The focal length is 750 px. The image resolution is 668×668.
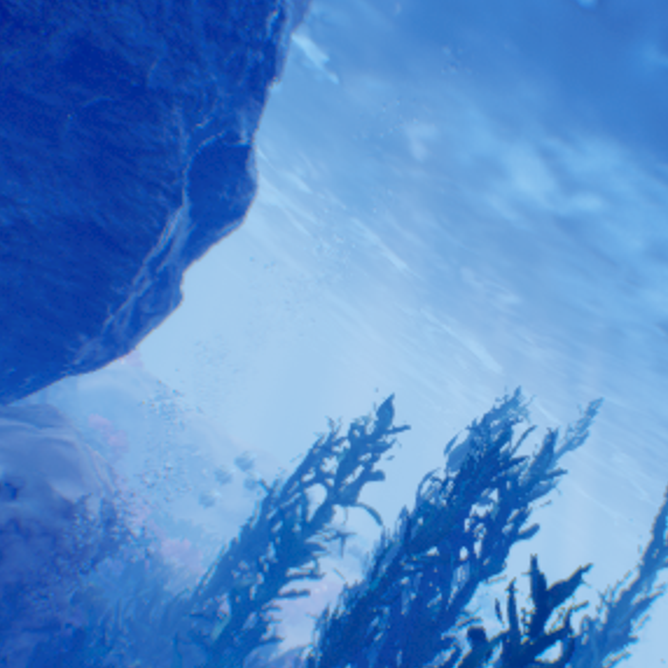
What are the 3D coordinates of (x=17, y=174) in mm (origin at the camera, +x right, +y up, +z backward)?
(-3317, 1663, -9029)

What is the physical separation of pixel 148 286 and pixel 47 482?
288 cm

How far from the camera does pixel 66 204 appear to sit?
921cm

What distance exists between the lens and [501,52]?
13.8 metres

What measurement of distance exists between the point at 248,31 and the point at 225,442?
25.3m

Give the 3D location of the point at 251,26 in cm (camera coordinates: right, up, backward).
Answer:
(-82, 337, -904)

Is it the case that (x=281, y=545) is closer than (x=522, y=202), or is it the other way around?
(x=281, y=545)

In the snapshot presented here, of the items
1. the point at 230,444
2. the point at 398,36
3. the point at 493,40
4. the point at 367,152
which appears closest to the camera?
the point at 493,40

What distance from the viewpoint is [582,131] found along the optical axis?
1397cm

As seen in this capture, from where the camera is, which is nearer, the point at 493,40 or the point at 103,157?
the point at 103,157

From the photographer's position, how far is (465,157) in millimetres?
18444

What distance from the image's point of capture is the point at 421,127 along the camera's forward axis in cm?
1881

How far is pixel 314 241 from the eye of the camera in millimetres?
38528

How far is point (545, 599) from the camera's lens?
593 cm

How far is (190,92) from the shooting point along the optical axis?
29.8 feet

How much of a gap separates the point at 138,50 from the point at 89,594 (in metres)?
7.67

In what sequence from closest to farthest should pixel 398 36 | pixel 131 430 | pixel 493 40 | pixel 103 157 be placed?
1. pixel 103 157
2. pixel 493 40
3. pixel 398 36
4. pixel 131 430

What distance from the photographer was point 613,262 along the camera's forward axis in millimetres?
17431

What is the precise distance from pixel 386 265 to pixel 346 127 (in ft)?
35.5

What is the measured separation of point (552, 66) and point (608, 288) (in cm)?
747

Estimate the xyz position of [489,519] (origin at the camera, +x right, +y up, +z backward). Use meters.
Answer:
(1.86, -2.20, -8.45)

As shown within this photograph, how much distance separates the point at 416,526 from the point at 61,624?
5.04 m
